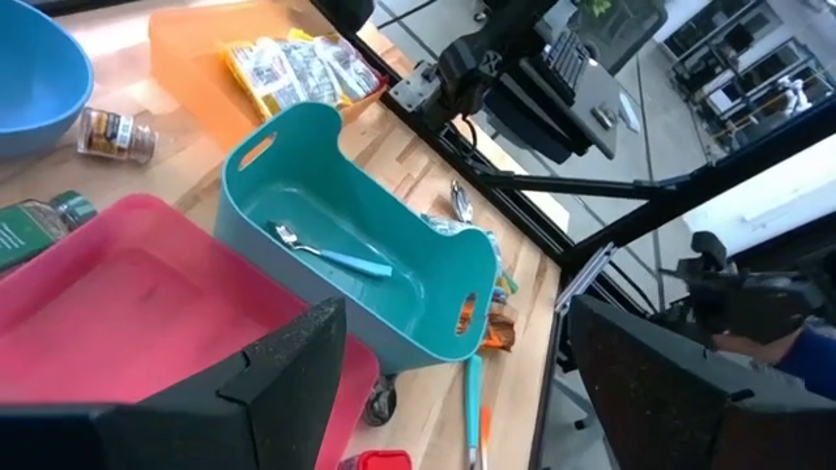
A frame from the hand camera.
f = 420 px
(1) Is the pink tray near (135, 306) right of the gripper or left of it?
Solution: left
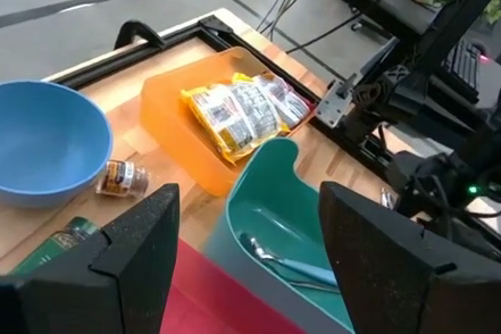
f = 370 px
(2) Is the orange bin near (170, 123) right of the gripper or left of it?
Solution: left
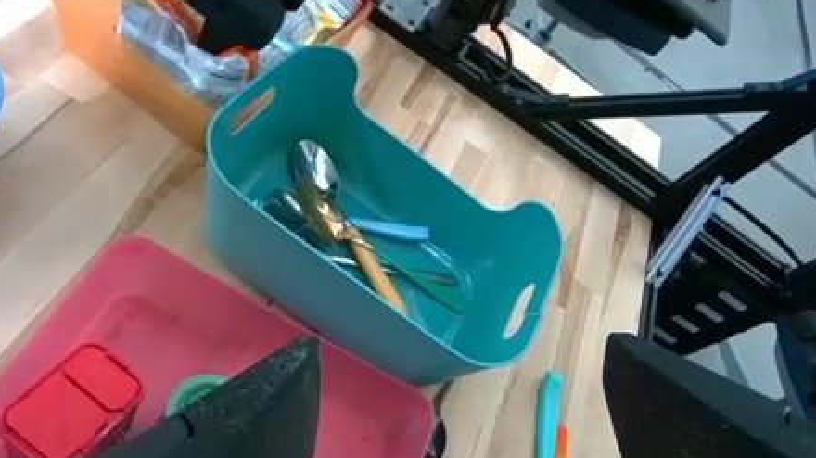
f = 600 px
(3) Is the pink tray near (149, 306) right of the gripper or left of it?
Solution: left
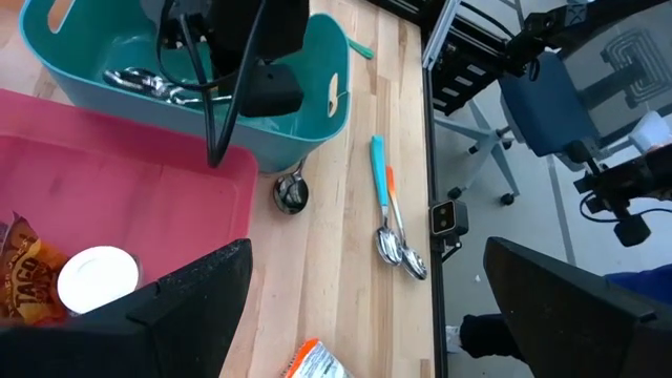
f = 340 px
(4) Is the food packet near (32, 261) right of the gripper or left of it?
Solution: left
